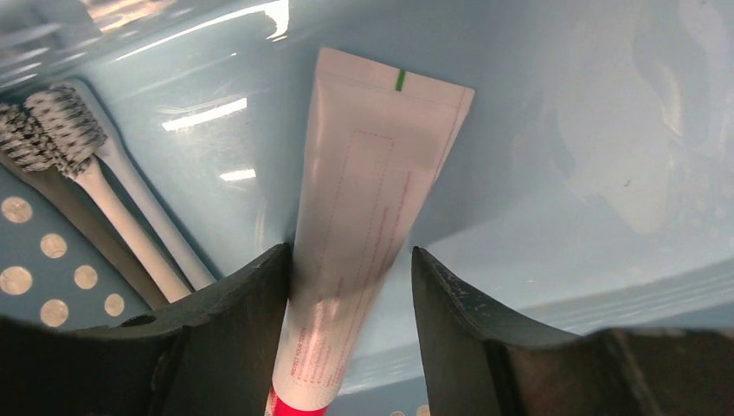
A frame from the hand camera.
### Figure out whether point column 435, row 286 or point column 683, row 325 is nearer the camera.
Point column 435, row 286.

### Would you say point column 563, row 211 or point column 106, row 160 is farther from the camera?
Point column 563, row 211.

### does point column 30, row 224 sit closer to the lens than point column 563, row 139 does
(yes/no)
Yes.

